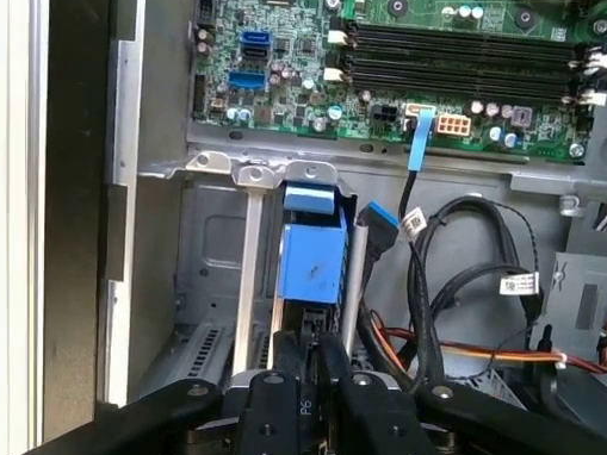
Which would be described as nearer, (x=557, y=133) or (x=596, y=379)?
(x=596, y=379)

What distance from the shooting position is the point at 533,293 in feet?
0.941

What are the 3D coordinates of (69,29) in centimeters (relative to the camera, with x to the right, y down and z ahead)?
(-6.9, -5.9, 13.4)

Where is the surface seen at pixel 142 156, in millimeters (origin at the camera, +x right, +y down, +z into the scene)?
(-53, -23, 152)

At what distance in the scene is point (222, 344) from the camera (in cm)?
29.1

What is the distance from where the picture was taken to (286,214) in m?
0.165

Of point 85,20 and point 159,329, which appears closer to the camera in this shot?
point 85,20

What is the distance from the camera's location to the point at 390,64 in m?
0.281

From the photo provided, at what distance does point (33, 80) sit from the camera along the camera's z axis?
0.304 meters

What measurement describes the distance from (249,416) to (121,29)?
0.117 metres

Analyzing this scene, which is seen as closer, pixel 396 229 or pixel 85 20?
pixel 85 20

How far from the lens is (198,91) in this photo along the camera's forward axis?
287 millimetres

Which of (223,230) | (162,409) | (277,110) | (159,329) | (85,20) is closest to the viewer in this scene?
(162,409)

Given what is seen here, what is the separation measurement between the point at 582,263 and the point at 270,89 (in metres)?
0.204

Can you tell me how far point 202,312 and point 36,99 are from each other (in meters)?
0.185

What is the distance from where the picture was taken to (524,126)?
0.289 m

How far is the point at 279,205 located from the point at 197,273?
0.172 meters

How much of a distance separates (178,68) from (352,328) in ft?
0.545

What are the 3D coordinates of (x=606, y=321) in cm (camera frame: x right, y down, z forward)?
(19.2, 5.9, 31.0)

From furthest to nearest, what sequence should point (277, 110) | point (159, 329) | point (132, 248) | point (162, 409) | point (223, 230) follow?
point (223, 230), point (277, 110), point (159, 329), point (132, 248), point (162, 409)

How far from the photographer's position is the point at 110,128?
0.142 m

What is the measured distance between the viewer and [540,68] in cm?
28.2

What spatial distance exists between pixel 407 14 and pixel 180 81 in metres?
0.140
